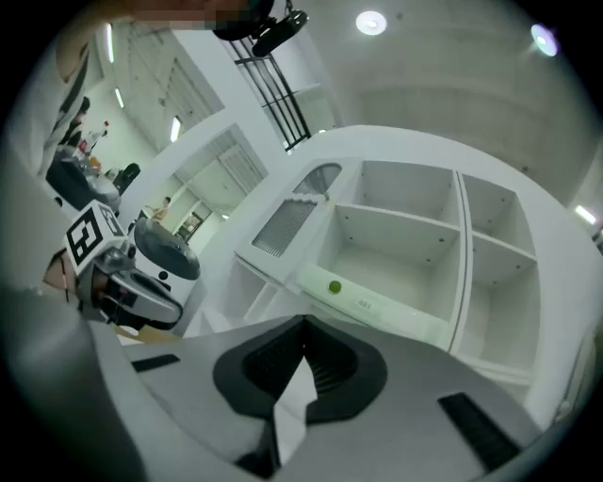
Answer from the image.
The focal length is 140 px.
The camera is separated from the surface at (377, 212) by 0.402 m.
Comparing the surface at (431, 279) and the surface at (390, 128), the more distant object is the surface at (390, 128).
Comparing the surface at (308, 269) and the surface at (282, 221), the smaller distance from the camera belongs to the surface at (308, 269).
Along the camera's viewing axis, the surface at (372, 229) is 0.471 m out.
